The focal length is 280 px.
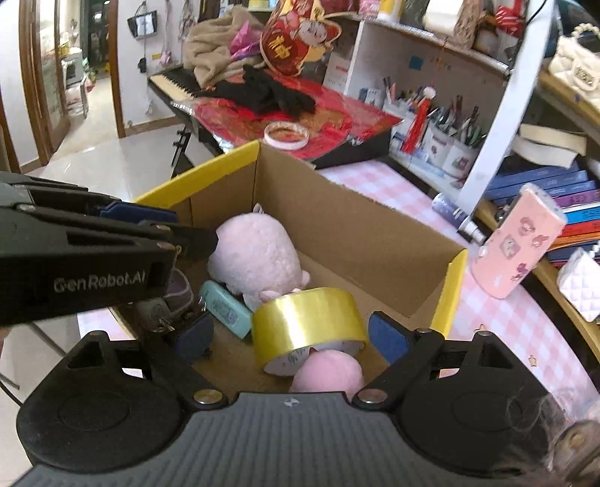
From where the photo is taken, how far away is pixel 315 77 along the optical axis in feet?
2.38

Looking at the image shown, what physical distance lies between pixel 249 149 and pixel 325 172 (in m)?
0.24

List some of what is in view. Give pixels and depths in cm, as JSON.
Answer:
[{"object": "pink checked worktop", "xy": [507, 330], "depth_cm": 29.8}, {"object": "yellow tape roll", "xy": [307, 324], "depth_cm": 18.6}, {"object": "cardboard box", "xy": [359, 228], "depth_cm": 26.6}, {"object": "pink patterned case", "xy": [518, 251], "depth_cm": 28.1}, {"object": "smaller pink plush", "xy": [326, 374], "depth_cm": 15.7}, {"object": "mint-green case", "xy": [225, 309], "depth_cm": 25.0}]

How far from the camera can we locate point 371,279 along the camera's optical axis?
288mm

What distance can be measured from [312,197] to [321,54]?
0.58m

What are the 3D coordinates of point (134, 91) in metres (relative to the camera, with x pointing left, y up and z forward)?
(1.291, 1.310, 1.804)

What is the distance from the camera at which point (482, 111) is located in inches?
20.16

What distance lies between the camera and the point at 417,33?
0.41 metres

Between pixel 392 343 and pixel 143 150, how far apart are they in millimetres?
2296

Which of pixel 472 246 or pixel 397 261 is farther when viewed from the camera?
pixel 472 246

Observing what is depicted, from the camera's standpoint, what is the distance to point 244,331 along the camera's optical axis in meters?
0.24

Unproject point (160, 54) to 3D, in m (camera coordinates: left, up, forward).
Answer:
(1.045, 1.575, 1.687)

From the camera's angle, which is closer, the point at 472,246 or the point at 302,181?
the point at 302,181

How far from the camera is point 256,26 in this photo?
749 mm

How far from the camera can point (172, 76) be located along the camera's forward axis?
32.97 inches

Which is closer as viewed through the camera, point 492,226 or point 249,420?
point 249,420

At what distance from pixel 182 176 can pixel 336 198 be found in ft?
0.47

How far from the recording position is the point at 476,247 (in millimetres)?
409
